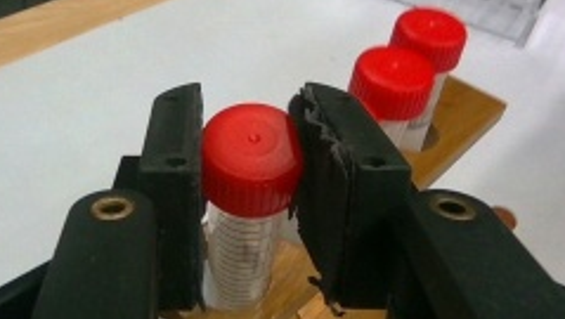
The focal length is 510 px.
Work out which of the surface at column 221, row 57 and the wooden rack seen at column 464, row 112 is closer to the camera.
the wooden rack seen at column 464, row 112

Work out which of the surface at column 239, row 67 and the surface at column 294, row 192 is closer to the camera.
the surface at column 294, row 192

Work out which of the surface at column 296, row 131 and the surface at column 34, row 145 is closer to the camera.
the surface at column 296, row 131

Work out which of the surface at column 100, row 98 and the surface at column 275, row 270 is closer to the camera.
the surface at column 275, row 270

